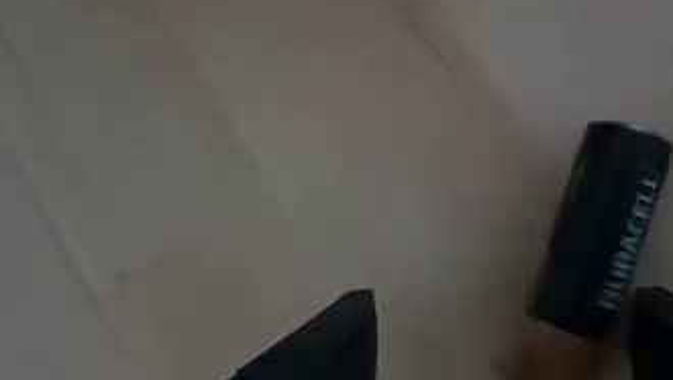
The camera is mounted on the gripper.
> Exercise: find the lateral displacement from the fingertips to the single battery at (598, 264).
Seen from the wrist camera, the single battery at (598, 264) is offset from the fingertips by 1.3 centimeters right.
